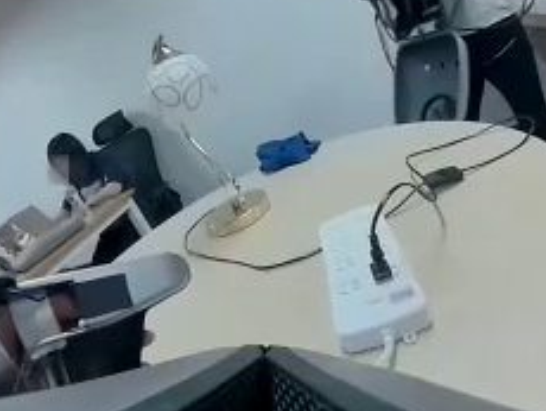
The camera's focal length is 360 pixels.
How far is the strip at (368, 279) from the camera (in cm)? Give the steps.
Actual span ≈ 8.3 cm
Edge pixels: (328, 298), (404, 264)
Apparent span = √((404 - 328)² + (298 - 264)²) = 83 px
Depth = focal length × actual span / apparent span = 360 × 8.3 / 83 = 36.0 cm
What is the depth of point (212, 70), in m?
1.961
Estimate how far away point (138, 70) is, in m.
2.069
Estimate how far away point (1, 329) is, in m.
0.146
